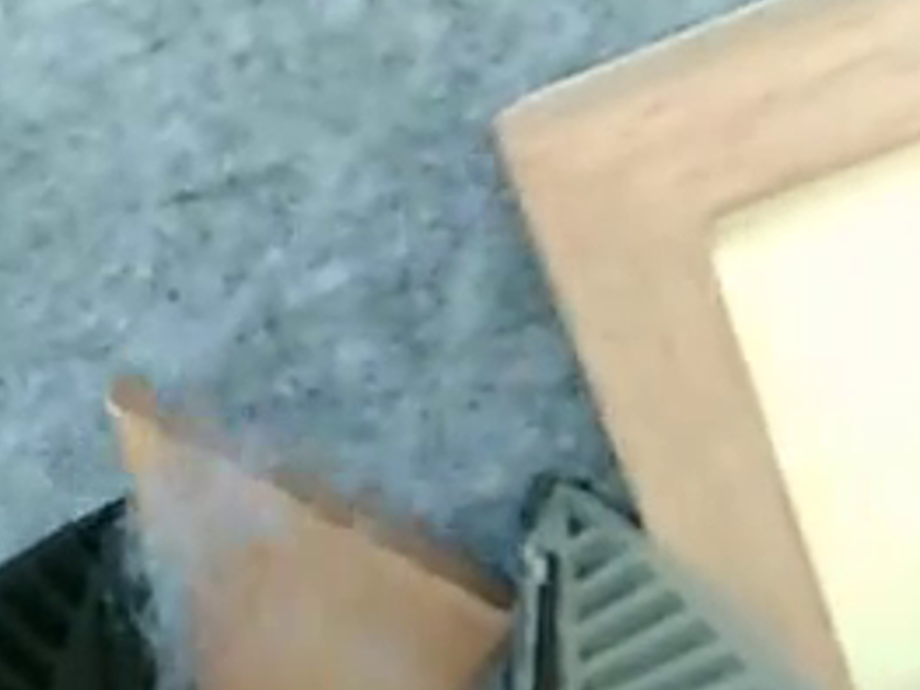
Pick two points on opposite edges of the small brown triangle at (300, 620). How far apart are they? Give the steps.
Physical size ≈ 2.2 cm
Edges: (179, 653), (473, 574)
Apparent size = √((473 - 179)² + (653 - 574)²) = 304 px
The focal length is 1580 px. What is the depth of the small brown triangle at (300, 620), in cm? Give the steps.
Depth = focal length × physical size / apparent size = 1580 × 2.2 / 304 = 11.4 cm
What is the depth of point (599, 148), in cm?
10.1
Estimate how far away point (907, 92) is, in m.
0.100
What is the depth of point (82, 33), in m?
0.104
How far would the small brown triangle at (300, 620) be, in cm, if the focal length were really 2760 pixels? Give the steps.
Depth = focal length × physical size / apparent size = 2760 × 2.2 / 304 = 20.0 cm
